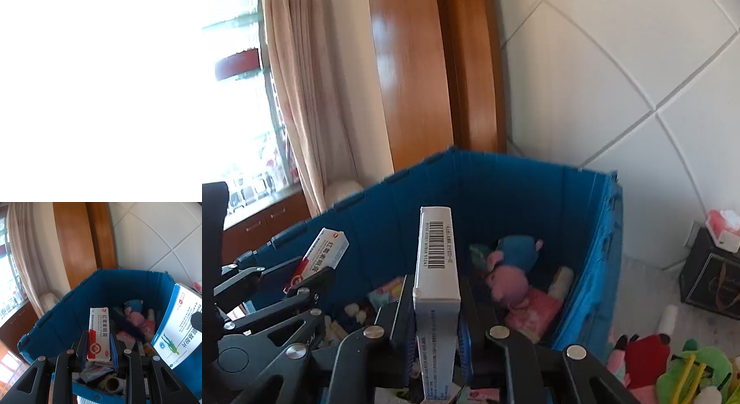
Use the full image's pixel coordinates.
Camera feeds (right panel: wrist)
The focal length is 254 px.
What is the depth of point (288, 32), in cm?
69.5
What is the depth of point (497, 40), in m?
0.520
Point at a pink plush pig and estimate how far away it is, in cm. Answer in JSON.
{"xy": [505, 273], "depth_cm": 45.4}
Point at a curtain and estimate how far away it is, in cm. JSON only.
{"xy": [298, 75], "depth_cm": 79.9}
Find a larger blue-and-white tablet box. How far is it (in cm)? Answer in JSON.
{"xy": [437, 269], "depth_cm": 10.8}
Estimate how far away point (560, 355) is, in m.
0.068
